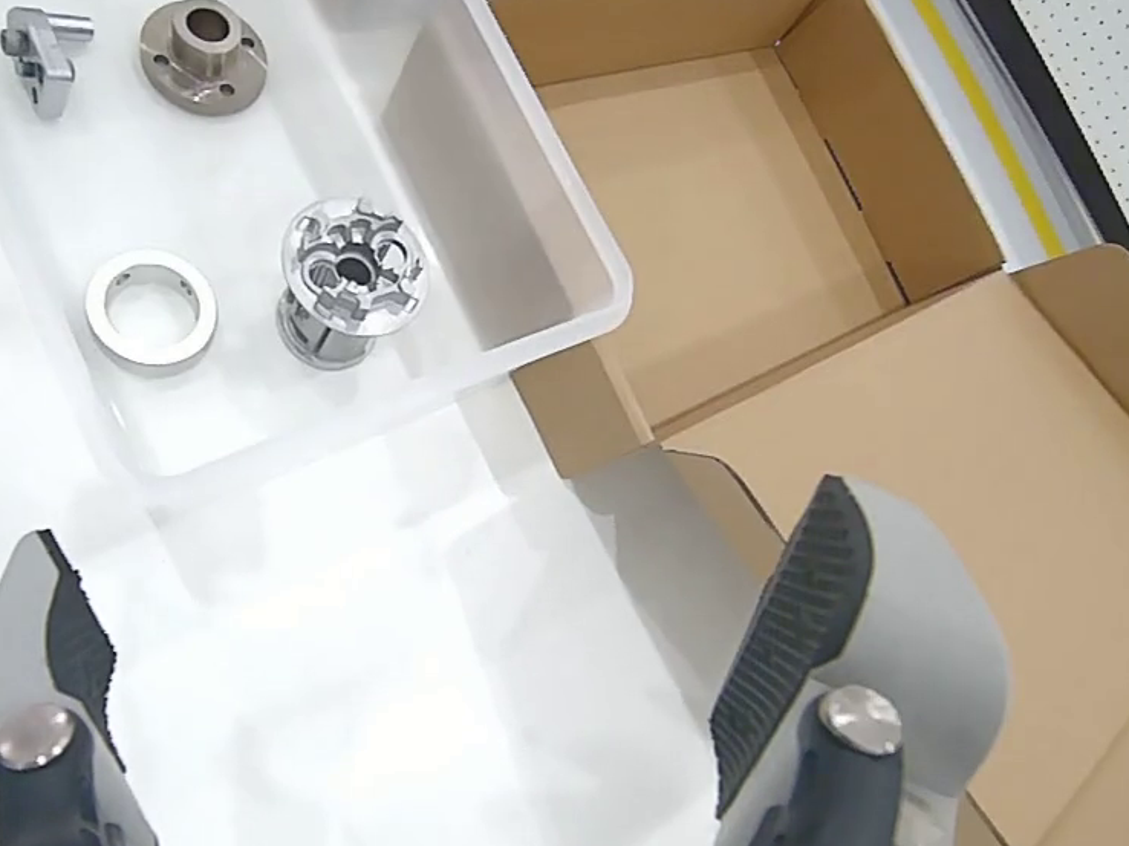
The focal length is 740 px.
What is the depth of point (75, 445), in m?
0.276
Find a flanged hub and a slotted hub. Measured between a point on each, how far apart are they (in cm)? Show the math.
Flanged hub: at (199, 55), depth ≈ 31.1 cm
Slotted hub: at (344, 274), depth ≈ 27.9 cm
Gap in the image plane ≈ 12.6 cm
Depth gap = 31.1 - 27.9 = 3.2 cm
Total distance = √(gap in the image plane² + depth gap²) = √(12.6² + 3.2²) = 13.0 cm
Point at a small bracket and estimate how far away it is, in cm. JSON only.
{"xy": [45, 55], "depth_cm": 28.7}
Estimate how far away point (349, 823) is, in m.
0.283
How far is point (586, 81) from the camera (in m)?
0.417
